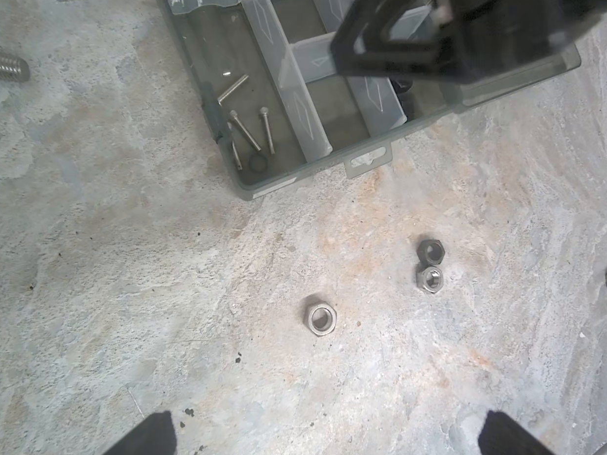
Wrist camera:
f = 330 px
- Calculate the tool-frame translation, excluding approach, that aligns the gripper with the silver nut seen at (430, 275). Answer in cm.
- Right by 9.5 centimeters / down by 7.5 centimeters.
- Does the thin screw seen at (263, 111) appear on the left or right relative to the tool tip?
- Left.
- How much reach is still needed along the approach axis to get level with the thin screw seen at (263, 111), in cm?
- 22.8 centimeters.
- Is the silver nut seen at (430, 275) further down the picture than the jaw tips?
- No.
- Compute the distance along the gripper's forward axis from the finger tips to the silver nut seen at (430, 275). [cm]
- 19.1 centimeters.
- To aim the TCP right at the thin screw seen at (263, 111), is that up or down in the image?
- Up.
